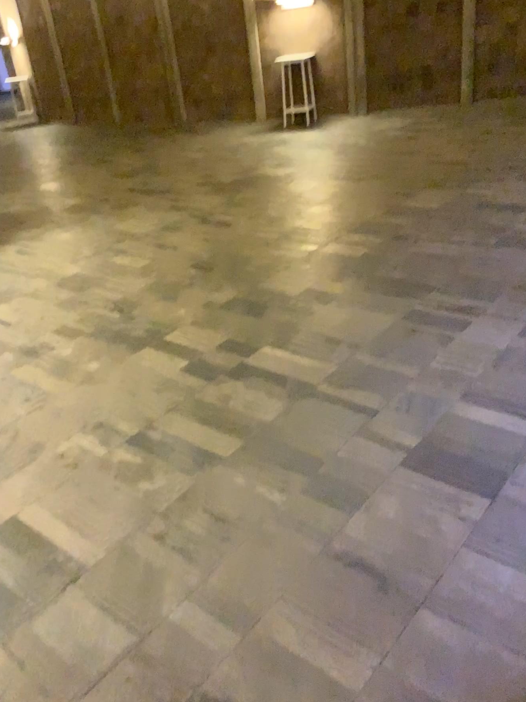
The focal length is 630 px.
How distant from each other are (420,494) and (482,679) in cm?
90

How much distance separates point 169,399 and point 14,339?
1741mm

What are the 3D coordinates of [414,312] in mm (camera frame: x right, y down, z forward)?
(1083, -274, 4541)

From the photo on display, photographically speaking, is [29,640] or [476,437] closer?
[29,640]

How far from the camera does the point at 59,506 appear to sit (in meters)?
3.06

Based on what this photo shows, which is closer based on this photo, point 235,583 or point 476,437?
point 235,583

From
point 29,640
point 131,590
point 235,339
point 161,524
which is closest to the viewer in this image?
point 29,640

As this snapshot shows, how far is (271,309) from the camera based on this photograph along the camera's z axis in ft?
15.8

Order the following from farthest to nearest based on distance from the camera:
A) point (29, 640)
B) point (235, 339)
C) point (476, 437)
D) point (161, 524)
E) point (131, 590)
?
point (235, 339)
point (476, 437)
point (161, 524)
point (131, 590)
point (29, 640)

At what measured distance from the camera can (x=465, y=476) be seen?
294 centimetres

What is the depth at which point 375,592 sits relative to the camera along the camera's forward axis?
7.96 feet

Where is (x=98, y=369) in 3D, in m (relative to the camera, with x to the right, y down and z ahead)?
(-1.12, 0.12, 4.29)

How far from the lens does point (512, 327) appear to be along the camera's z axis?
4.18m

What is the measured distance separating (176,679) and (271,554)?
2.11 feet

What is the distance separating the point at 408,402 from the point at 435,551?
1.10 meters

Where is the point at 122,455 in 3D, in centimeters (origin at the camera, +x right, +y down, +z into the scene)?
(-75, 56, 338)

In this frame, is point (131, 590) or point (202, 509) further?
point (202, 509)

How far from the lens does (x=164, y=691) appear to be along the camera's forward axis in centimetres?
215

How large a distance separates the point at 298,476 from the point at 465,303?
2194 millimetres

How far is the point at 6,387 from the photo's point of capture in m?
4.21

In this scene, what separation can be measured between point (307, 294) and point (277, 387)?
4.47ft

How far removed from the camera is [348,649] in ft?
7.31

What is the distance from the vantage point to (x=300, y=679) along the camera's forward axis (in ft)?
7.05
